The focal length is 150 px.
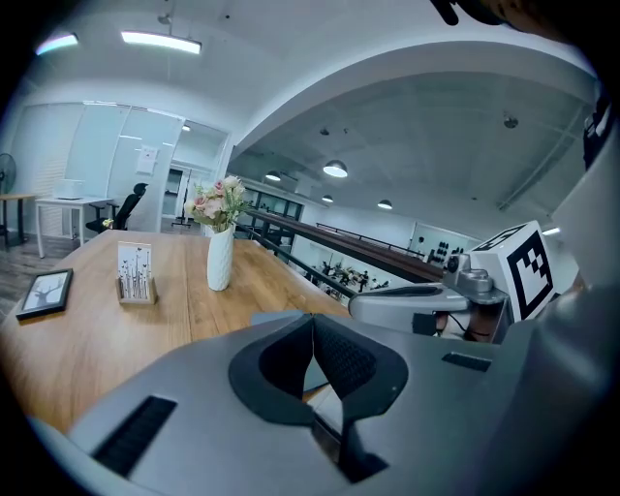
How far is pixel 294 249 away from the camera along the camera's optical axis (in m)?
7.282

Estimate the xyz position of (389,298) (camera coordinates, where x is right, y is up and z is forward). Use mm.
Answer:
(71, -48, 118)

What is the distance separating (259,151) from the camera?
4.639 metres

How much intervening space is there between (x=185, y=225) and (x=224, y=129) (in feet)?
9.678

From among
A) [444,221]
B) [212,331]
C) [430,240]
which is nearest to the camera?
[212,331]

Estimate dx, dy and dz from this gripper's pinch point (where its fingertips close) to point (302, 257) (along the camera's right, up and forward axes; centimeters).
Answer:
(-41.6, -49.3, 692.1)

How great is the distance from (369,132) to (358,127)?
27.9 centimetres

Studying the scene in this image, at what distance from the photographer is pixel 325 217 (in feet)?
21.348

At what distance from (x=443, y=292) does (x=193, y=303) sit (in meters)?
0.487

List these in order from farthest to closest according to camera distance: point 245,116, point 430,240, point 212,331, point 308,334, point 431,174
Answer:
point 430,240 → point 431,174 → point 245,116 → point 212,331 → point 308,334

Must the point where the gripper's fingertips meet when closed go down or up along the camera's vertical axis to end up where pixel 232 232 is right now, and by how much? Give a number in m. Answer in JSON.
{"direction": "up", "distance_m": 0.094}

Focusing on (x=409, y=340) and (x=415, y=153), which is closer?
(x=409, y=340)

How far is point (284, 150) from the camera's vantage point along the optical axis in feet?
14.378

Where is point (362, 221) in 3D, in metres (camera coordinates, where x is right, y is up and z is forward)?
(2.143, 1.024, 5.823)

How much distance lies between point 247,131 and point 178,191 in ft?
9.232

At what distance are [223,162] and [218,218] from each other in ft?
9.882

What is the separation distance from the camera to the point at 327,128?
2.951 m

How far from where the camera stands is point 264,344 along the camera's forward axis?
2.49 inches

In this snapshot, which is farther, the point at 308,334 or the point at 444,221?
the point at 444,221

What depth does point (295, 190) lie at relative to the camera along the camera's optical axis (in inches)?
228.36

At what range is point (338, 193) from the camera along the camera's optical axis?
6.068m

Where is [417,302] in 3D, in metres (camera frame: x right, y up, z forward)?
(0.086, -0.046, 0.099)

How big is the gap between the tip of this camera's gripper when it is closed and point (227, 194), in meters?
0.351

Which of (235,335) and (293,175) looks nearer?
(235,335)

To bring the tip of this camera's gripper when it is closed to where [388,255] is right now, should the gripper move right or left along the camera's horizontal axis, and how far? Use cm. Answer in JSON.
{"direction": "right", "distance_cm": 28.6}

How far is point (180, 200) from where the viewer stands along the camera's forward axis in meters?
3.206

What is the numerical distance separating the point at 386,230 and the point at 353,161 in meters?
2.885
